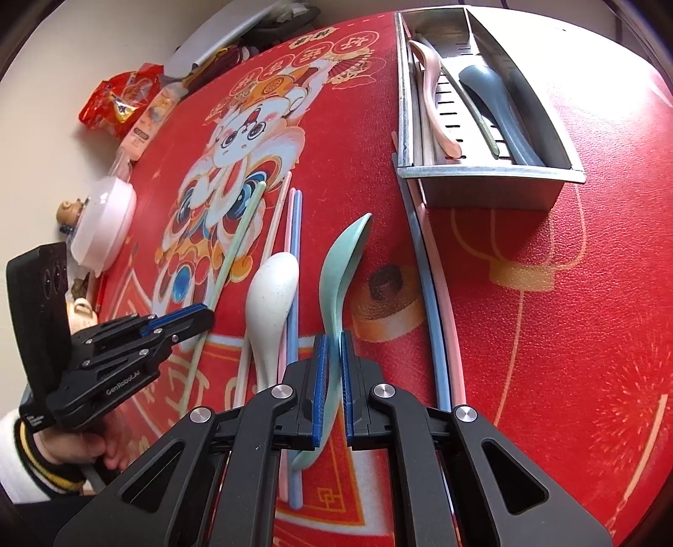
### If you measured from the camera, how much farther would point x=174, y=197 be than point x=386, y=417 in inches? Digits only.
9.4

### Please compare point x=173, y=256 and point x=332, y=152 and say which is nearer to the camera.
point x=332, y=152

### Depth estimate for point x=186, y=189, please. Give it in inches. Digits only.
11.7

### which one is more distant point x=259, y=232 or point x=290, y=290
point x=259, y=232

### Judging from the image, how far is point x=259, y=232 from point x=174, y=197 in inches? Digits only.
8.4

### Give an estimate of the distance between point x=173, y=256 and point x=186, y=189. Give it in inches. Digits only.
4.1

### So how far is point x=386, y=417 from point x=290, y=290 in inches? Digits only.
4.0

